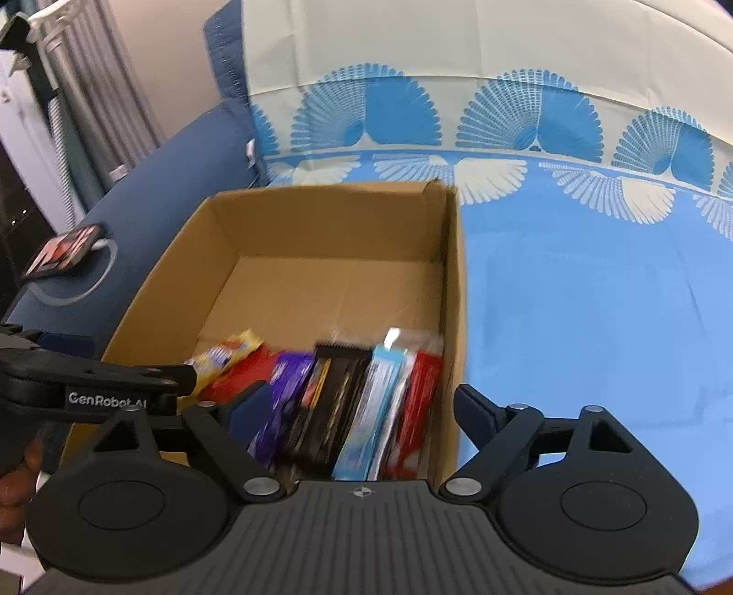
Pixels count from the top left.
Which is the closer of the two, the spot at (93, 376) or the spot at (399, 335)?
the spot at (93, 376)
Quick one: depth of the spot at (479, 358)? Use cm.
32.9 cm
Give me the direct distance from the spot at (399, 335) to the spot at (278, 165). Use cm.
46.9 cm
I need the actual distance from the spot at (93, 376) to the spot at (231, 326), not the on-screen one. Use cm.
27.0 cm
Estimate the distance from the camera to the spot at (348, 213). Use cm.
35.4 cm
